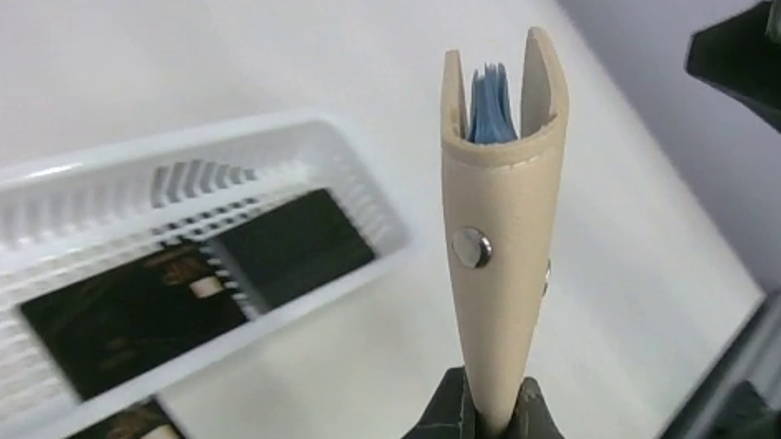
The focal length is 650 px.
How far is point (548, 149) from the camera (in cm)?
9.3
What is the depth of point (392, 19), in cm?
52.5
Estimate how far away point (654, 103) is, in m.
0.746
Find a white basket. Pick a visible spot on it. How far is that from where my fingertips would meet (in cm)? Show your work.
Where the fingertips would meet: at (490, 392), depth ≈ 14.9 cm
White basket: at (35, 226), depth ≈ 28.5 cm
Ahead = object depth - fingertip depth = 28.5 - 14.9 = 13.6 cm
Right of the fingertips ≈ -20.2 cm
Down from the fingertips ≈ -5.6 cm
Total distance = sqrt(ahead^2 + right^2 + down^2) = sqrt(13.6^2 + (-20.2)^2 + (-5.6)^2) = 25.0 cm
